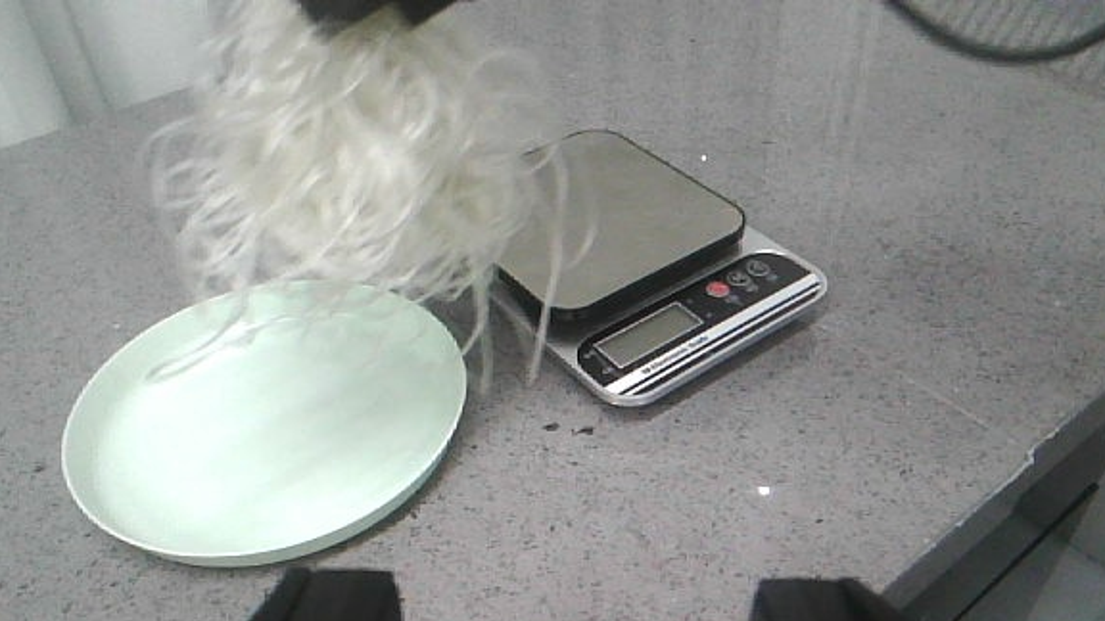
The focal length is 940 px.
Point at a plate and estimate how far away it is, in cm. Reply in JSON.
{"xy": [273, 416], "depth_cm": 45.6}
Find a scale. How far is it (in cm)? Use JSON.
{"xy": [678, 286], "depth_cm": 49.3}
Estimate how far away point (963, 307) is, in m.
0.505
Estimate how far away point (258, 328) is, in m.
0.492
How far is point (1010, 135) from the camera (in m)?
0.629
